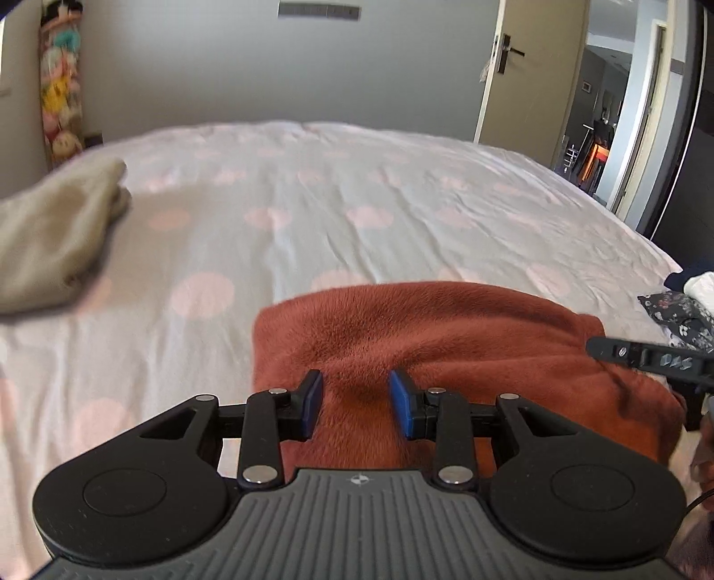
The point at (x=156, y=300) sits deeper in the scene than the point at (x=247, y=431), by 9.2 inches.
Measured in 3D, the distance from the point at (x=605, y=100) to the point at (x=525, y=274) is 195.7 inches.
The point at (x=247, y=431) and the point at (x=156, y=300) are 11.8 inches apart.
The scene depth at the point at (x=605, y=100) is 120.1 inches.
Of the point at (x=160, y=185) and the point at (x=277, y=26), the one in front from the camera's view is the point at (x=160, y=185).
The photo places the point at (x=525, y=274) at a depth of 17.1 inches.
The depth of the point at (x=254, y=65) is 54.3 inches.
